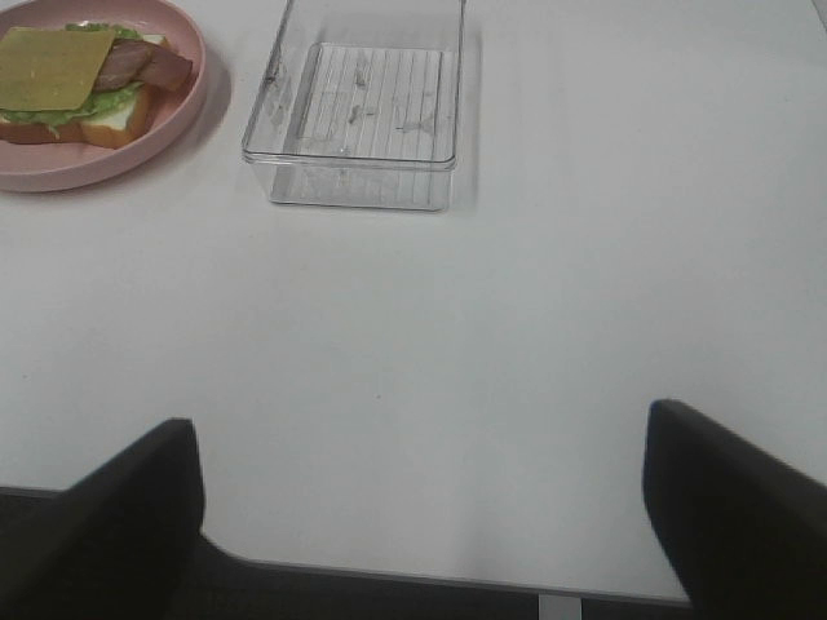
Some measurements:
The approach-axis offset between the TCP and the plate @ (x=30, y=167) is 34.5 centimetres.
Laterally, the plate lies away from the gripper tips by 25.2 centimetres left.
